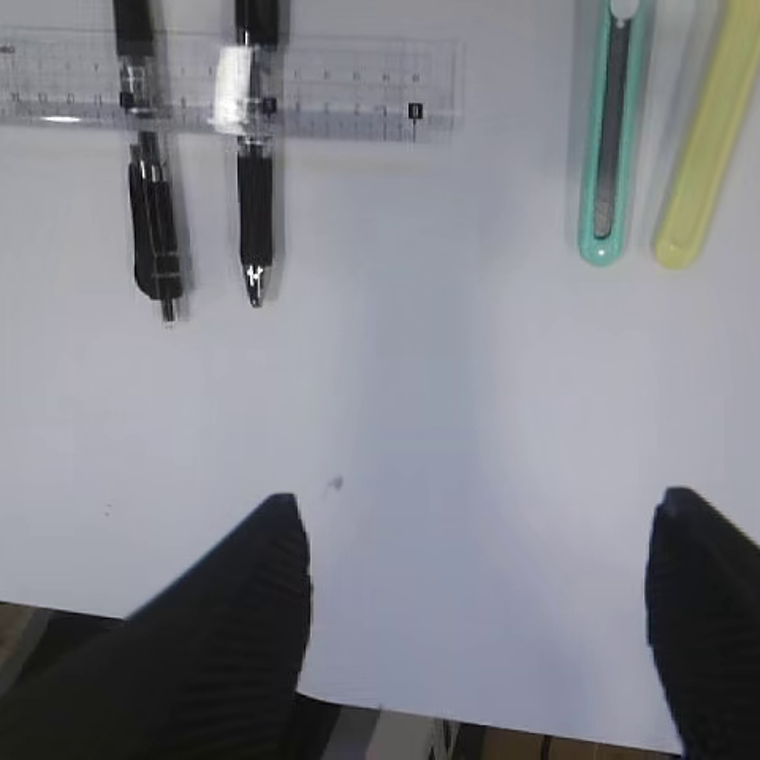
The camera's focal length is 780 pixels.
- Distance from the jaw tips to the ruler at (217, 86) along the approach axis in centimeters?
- Estimated 19.0 cm.
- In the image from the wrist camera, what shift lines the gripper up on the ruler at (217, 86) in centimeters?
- Move 8.6 cm left and 4.4 cm up.
